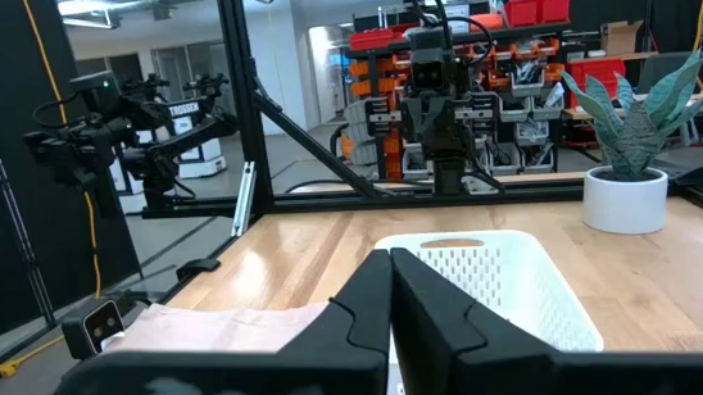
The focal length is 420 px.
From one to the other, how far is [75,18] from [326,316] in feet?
20.300

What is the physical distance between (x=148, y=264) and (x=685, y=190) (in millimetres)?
3118

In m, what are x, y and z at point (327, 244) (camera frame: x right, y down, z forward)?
(-0.038, 0.075, 0.669)

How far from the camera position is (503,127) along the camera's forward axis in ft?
8.300

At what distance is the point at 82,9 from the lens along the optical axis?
4840 mm

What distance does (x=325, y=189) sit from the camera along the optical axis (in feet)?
2.994

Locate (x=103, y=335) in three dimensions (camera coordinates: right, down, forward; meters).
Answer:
(-0.257, 0.143, 0.424)

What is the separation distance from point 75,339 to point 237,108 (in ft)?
1.633

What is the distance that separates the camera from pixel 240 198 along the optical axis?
79.2cm

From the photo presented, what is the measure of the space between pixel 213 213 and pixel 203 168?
193.41 inches

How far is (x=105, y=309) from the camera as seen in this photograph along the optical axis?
436mm

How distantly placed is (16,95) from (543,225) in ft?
8.412

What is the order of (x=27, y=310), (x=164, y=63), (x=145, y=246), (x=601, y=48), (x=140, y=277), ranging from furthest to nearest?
(x=164, y=63) > (x=601, y=48) > (x=145, y=246) > (x=140, y=277) > (x=27, y=310)

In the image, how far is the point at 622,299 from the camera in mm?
435

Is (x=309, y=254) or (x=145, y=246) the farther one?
(x=145, y=246)

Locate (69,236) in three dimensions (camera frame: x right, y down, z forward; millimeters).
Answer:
(-1615, 224, 2342)

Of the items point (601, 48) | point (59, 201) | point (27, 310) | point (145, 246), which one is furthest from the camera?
point (601, 48)

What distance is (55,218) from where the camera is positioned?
2268 millimetres

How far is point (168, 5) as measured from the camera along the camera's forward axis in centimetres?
488.5

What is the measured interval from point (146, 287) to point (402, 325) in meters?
2.938

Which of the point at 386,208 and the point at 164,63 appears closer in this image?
the point at 386,208

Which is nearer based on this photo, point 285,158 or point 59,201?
point 59,201

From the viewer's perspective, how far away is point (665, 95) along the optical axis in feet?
1.786
